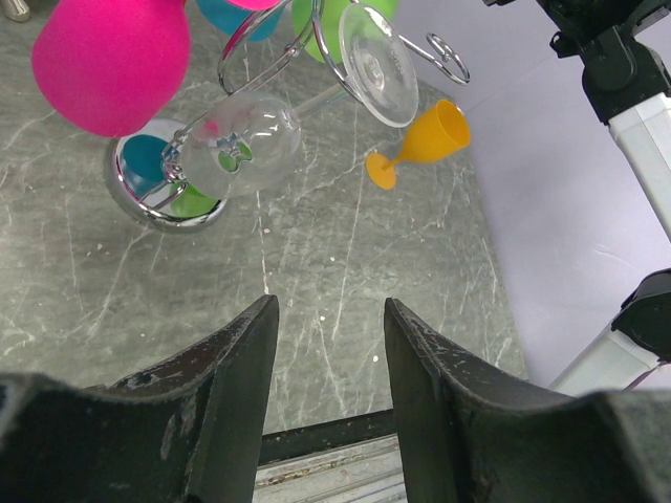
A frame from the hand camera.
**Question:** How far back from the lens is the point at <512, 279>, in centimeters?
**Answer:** I'd estimate 93.3 centimeters.

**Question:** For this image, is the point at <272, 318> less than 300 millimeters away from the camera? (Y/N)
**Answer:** Y.

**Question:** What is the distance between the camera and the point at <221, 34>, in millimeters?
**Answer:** The point at <221, 34> sits about 623 millimeters away.

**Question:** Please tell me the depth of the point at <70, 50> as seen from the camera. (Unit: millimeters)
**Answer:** Estimated at 232 millimeters.

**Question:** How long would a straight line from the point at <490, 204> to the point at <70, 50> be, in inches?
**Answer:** Looks like 36.6 inches.

